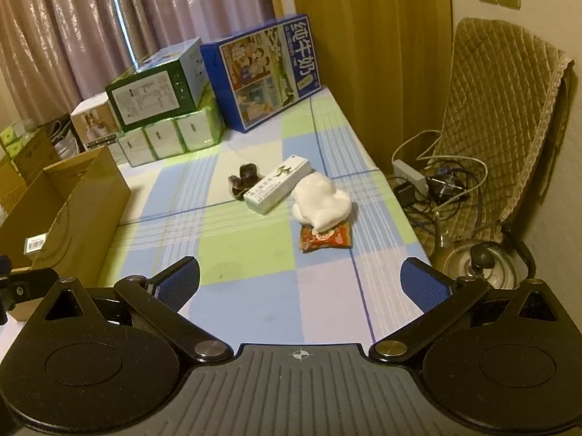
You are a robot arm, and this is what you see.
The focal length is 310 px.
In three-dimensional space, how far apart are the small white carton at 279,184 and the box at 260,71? 0.33 meters
